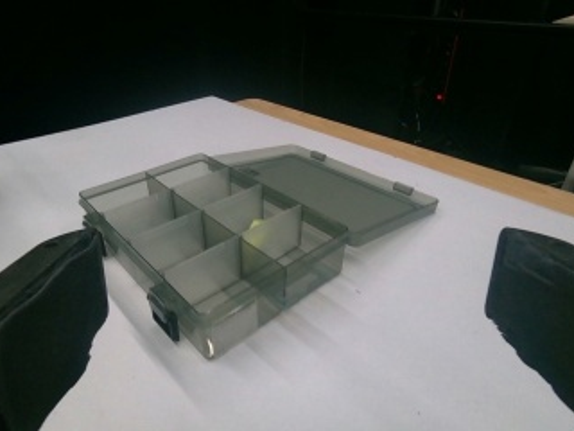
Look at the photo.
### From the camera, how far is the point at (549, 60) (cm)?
approx. 160.0 cm

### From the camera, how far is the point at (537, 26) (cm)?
approx. 103.5 cm

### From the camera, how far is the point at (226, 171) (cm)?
approx. 37.1 cm

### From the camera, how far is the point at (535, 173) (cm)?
approx. 182.9 cm

